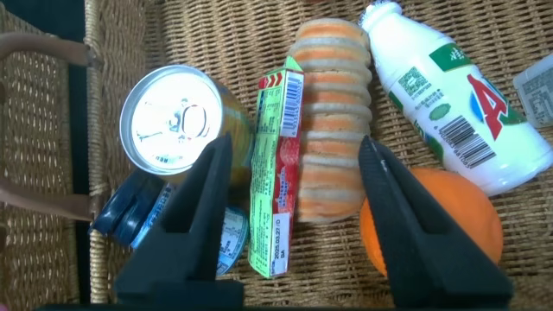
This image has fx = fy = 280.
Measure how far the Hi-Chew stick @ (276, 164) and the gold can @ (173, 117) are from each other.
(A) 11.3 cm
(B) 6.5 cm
(B) 6.5 cm
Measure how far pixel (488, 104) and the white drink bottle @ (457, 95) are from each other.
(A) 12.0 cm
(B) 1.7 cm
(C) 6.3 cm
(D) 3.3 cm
(B) 1.7 cm
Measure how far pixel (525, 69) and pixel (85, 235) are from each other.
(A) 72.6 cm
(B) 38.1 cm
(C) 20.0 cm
(B) 38.1 cm
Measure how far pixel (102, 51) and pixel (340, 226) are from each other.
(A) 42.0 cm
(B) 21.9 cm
(B) 21.9 cm
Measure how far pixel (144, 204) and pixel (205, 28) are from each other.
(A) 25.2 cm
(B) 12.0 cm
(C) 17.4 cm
(C) 17.4 cm
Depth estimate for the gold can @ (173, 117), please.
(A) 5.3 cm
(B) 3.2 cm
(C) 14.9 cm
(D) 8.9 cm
(C) 14.9 cm
